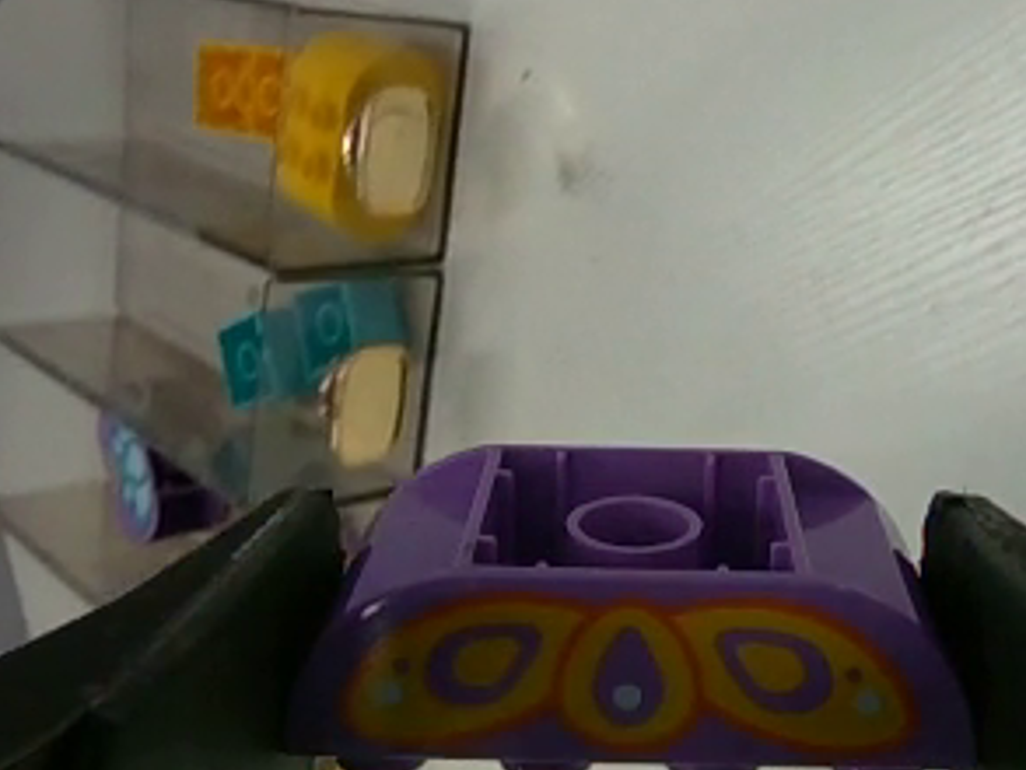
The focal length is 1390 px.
How far should the jaws open to grab the purple patterned lego @ column 558, row 610?
Options: 11 centimeters | 5 centimeters
=> 5 centimeters
